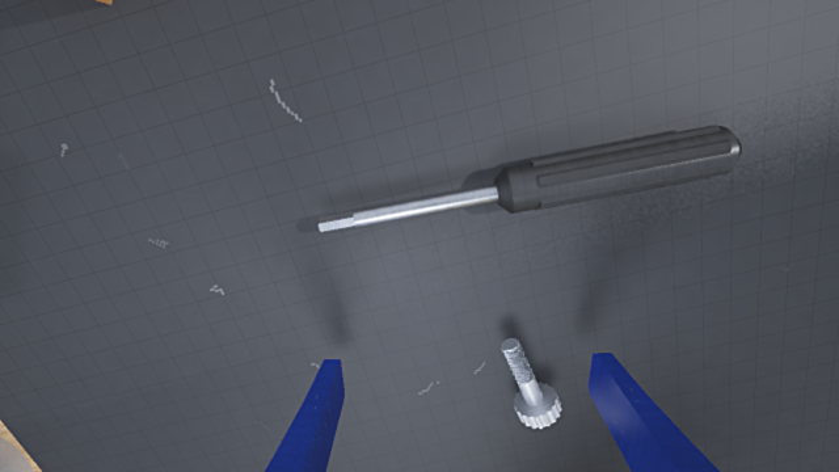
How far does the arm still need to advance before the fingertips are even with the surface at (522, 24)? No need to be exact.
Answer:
15 mm.
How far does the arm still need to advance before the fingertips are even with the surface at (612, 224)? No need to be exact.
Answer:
15 mm.
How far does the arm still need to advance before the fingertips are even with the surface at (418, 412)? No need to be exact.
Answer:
14 mm.
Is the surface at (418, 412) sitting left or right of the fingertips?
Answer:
Left.
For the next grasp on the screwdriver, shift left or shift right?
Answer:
Right.
